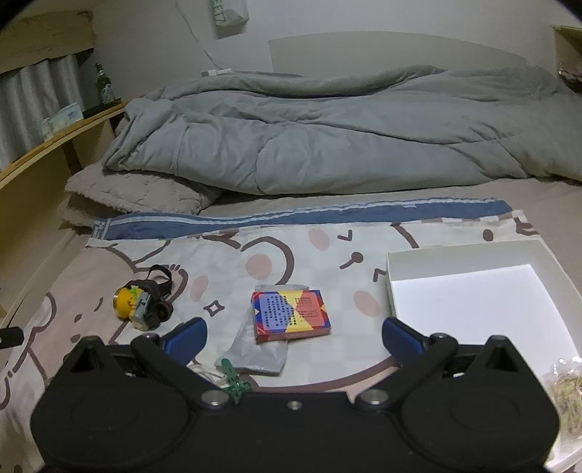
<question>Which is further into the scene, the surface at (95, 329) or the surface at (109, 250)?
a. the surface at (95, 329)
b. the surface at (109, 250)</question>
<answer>b</answer>
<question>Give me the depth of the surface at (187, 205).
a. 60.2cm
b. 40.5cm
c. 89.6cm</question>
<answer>a</answer>
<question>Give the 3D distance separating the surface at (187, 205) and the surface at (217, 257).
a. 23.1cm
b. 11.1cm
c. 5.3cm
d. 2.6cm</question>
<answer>a</answer>
